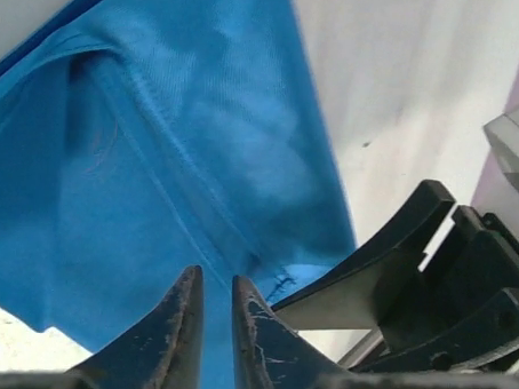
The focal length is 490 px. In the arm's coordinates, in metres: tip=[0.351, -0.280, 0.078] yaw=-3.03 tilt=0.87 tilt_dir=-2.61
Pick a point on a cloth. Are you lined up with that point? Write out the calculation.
Cloth: pixel (122, 163)
Where the gripper would land, going straight down: (89, 209)
Error right in the image ≈ 0.017 m
Error up in the image ≈ 0.014 m
Image right, in the arm's axes = (cos(yaw), sin(yaw)) = (cos(-3.03), sin(-3.03)) = (-0.994, -0.111)
Image up, in the arm's axes = (-sin(yaw), cos(yaw)) = (0.111, -0.994)
Move = error right × image right + error up × image up = 0.017 × (-0.994, -0.111) + 0.014 × (0.111, -0.994) = (-0.015, -0.016) m
Target = tip + move = (0.351, -0.280) + (-0.015, -0.016) = (0.336, -0.296) m
Distance to move = √((-0.015)² + (-0.016)²) = 0.022 m
Lined up (within 0.02 m)? 0.022 ≥ 0.02, so no
